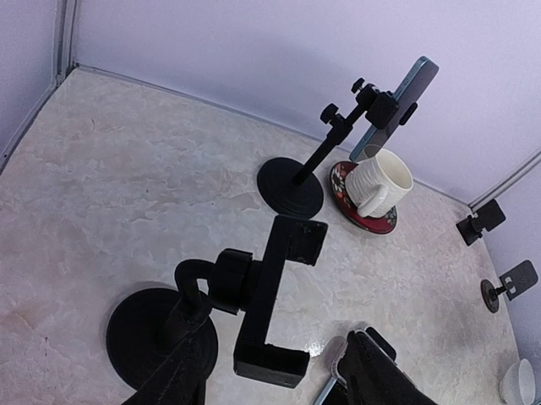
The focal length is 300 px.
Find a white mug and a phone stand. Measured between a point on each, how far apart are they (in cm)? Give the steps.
White mug: at (380, 181), depth ~ 45.9 cm
Phone stand: at (288, 185), depth ~ 44.9 cm
Gap across the image ~ 15.0 cm
Depth gap = 45.9 - 44.9 = 1.0 cm
Straight-line distance = sqrt(gap across the image**2 + depth gap**2) = sqrt(15.0**2 + 1.0**2) = 15.0 cm
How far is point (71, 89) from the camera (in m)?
0.377
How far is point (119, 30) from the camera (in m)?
0.398
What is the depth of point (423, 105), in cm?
55.3
